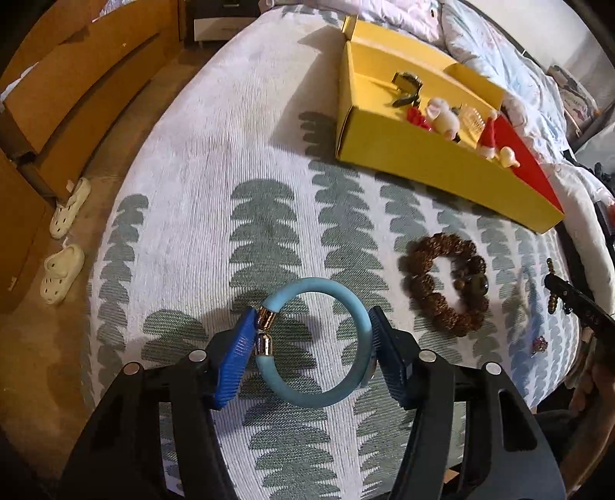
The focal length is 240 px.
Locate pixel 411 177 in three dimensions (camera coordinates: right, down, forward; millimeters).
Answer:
(92, -65, 192)

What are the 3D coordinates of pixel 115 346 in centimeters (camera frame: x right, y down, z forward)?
(-12.8, 6.3, 10.9)

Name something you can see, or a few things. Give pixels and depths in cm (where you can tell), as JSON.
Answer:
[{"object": "brown seed bracelet", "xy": [446, 285]}, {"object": "yellow box", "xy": [442, 169], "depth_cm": 17.7}, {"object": "watch", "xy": [408, 87], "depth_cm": 26.1}]

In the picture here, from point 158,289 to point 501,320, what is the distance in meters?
0.300

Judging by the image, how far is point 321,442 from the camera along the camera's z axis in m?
0.105

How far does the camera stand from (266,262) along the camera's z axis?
5.86 inches

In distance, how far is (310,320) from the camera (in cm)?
14.0

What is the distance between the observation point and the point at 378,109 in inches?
9.56

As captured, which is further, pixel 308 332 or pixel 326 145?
pixel 326 145

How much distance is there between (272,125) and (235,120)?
37 mm

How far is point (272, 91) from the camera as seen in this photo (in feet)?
0.724

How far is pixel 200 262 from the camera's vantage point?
0.140 metres

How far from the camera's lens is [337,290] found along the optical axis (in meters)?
0.112

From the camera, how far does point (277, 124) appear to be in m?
0.199

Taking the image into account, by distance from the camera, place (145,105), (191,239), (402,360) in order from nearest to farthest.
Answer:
(402,360) → (191,239) → (145,105)

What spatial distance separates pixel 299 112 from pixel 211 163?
10.3 cm

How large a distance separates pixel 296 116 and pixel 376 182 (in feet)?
0.335

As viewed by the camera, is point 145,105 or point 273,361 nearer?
point 273,361
